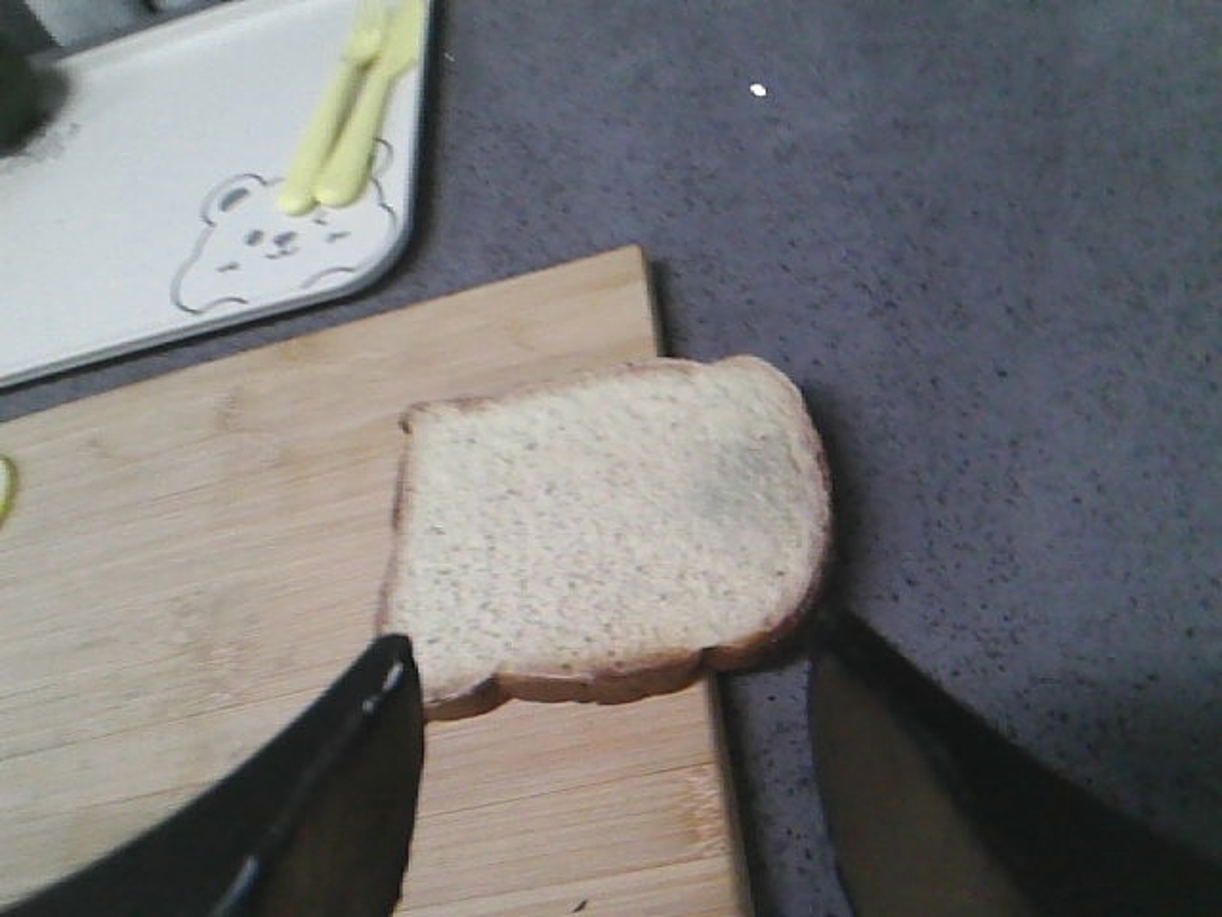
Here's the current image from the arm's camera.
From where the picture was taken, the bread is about 28.1cm away.
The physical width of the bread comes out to 13.6cm.
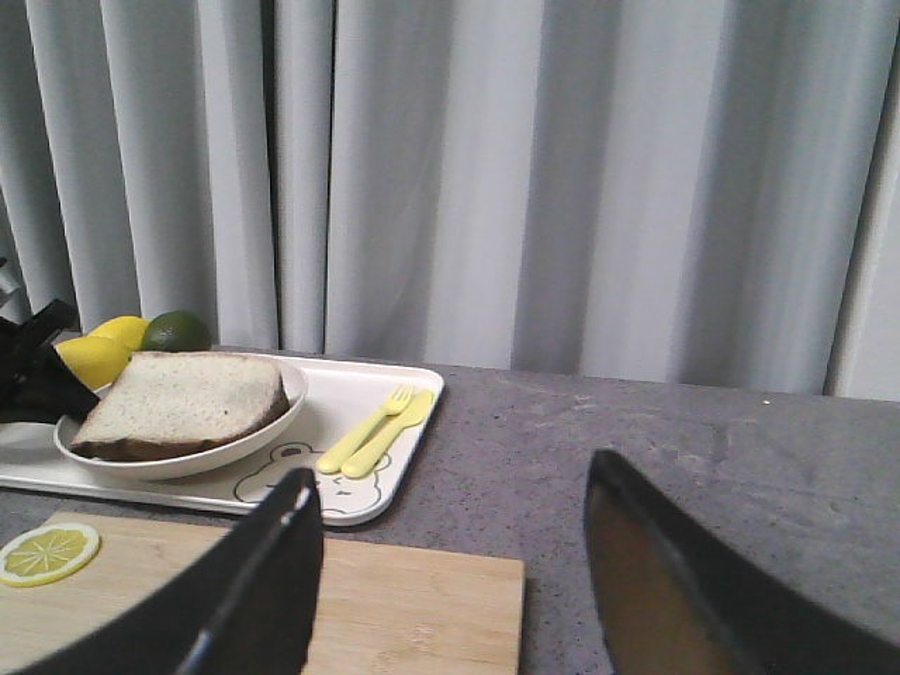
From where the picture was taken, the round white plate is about 52.3cm away.
